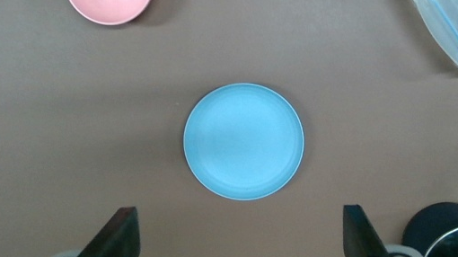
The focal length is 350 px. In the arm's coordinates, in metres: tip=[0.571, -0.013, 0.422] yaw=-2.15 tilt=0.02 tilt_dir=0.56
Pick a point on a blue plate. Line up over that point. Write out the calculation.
Blue plate: pixel (243, 131)
Going straight down, the gripper lands at: (261, 92)
Gap right in the picture ~ -0.031 m
Gap up in the picture ~ -0.067 m
Picture right, in the arm's axes = (cos(yaw), sin(yaw)) = (cos(-2.15), sin(-2.15)) = (-0.547, -0.837)
Picture up, in the arm's axes = (-sin(yaw), cos(yaw)) = (0.837, -0.547)
Move = gap right * picture right + gap up * picture up = -0.031 * (-0.547, -0.837) + (-0.067) * (0.837, -0.547) = (-0.039, 0.063) m
Target = tip + move = (0.571, -0.013) + (-0.039, 0.063) = (0.532, 0.050) m
Distance to move = sqrt((-0.039)**2 + 0.063**2) = 0.074 m
Lined up already (within 0.02 m)? 0.074 >= 0.02, so no
